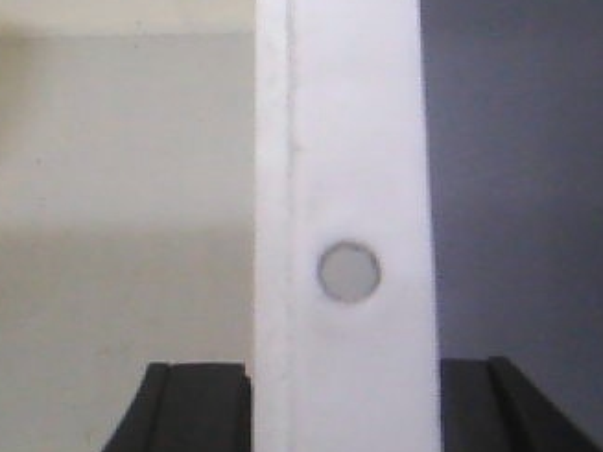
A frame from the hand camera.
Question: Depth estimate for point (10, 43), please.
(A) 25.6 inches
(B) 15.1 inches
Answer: (B)

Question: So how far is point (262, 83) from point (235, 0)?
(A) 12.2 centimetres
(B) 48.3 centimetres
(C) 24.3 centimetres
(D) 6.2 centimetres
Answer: (C)

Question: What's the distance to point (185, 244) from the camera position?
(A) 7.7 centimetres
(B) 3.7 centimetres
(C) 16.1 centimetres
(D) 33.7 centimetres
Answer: (D)

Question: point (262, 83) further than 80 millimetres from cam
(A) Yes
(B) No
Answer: (A)

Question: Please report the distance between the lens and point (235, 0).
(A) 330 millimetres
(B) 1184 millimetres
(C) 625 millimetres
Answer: (A)

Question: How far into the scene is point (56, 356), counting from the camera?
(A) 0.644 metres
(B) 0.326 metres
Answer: (B)

